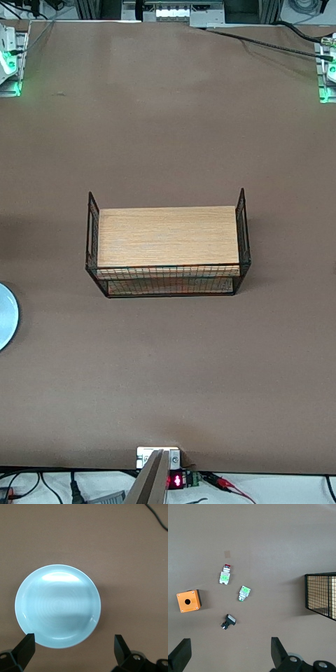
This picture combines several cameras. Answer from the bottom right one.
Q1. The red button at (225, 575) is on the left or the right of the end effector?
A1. For the red button at (225, 575), it's left.

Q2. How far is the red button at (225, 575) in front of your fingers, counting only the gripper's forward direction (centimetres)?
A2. Close to 40.8 cm.

